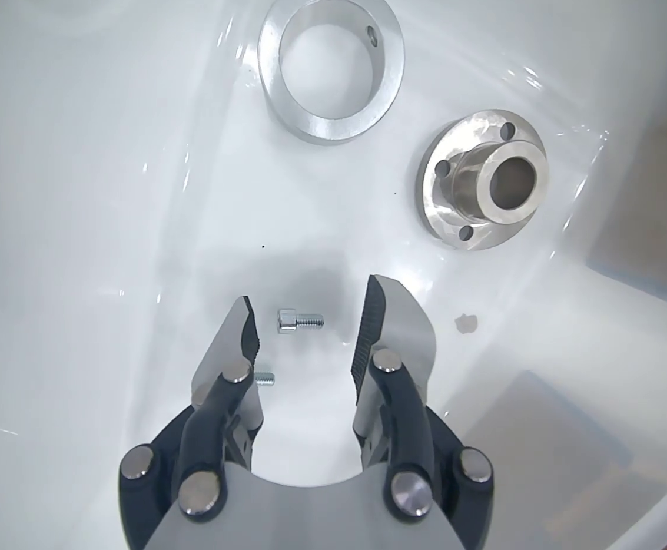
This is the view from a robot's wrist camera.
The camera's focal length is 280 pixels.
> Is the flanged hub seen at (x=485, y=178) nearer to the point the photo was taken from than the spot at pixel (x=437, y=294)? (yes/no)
Yes.
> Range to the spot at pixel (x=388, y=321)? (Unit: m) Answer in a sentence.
The spot at pixel (x=388, y=321) sits 0.097 meters from the camera.
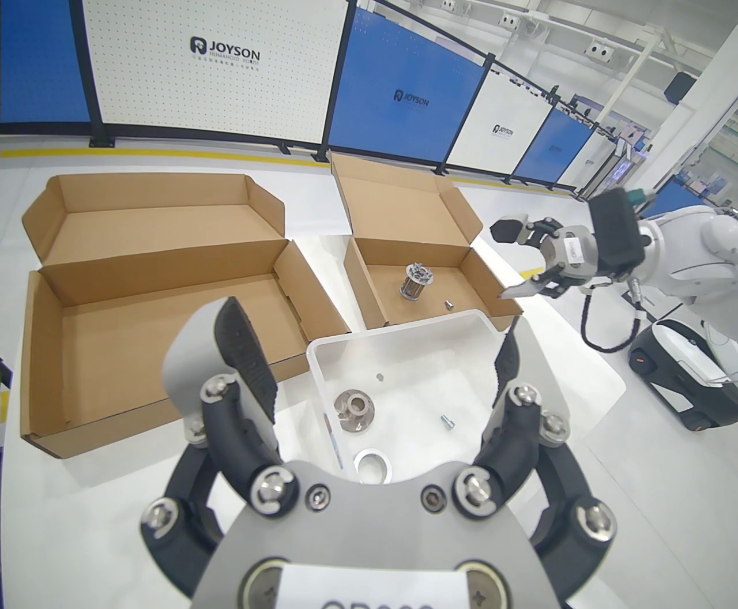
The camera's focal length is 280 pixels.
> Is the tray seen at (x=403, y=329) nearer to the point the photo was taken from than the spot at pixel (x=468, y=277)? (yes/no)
Yes.
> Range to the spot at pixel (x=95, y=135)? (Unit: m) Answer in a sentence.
The spot at pixel (x=95, y=135) sits 1.511 meters from the camera.
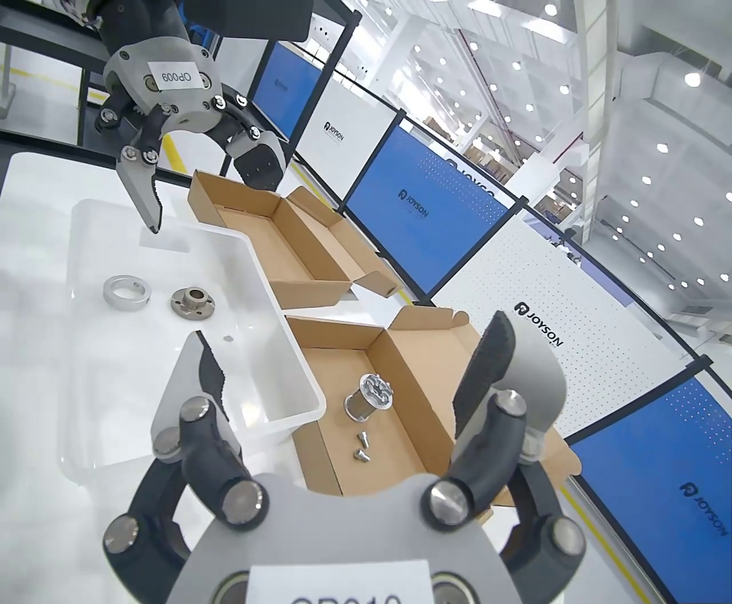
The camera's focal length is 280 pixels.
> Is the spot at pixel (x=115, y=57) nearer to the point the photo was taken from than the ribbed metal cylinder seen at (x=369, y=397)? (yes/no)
Yes.
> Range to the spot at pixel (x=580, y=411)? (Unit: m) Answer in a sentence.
The spot at pixel (x=580, y=411) sits 1.618 meters from the camera.
